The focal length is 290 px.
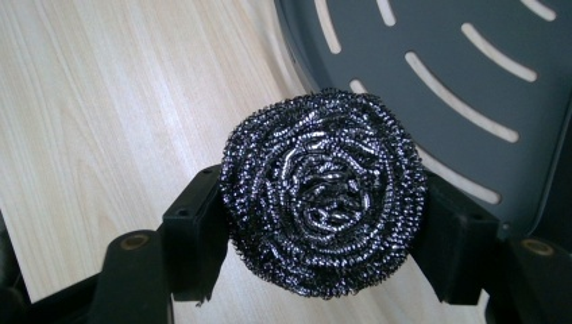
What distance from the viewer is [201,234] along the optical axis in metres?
0.067

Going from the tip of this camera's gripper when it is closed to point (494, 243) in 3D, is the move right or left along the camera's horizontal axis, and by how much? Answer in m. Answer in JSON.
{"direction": "right", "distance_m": 0.037}

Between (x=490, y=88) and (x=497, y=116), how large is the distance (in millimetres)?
19

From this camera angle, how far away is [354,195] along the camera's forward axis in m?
0.064

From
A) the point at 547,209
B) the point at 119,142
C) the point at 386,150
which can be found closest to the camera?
the point at 386,150

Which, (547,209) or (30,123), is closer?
(547,209)

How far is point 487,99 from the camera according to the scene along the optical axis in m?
0.185

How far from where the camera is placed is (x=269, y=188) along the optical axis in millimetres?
66

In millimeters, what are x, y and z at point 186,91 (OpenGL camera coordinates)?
(-69, 49, -204)

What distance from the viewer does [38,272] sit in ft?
0.674

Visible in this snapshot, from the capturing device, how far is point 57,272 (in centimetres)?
20.4

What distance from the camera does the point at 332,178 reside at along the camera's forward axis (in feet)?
0.208

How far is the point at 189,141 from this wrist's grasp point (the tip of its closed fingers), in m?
0.119

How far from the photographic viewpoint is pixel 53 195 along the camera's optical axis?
0.209 metres

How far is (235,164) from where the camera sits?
69 mm

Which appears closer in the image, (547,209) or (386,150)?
(386,150)

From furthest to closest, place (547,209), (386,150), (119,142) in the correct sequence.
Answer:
(119,142), (547,209), (386,150)

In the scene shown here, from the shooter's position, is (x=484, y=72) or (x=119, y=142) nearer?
(x=484, y=72)

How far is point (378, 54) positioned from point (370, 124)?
0.149 metres

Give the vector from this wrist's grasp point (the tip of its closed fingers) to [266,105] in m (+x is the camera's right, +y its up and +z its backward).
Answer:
(-0.022, 0.044, -0.086)

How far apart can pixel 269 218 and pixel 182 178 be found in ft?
0.493

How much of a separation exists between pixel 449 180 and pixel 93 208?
0.240 m

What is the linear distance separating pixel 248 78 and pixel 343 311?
6.47 inches

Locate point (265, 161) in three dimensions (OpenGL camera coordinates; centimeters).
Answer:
(-0.5, 0.0, -6.6)

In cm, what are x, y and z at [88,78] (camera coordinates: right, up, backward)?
(-14.4, 6.0, -21.2)

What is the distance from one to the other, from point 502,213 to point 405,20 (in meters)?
0.137

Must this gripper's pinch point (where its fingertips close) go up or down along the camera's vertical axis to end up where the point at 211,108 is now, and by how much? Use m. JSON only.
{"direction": "up", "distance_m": 0.043}
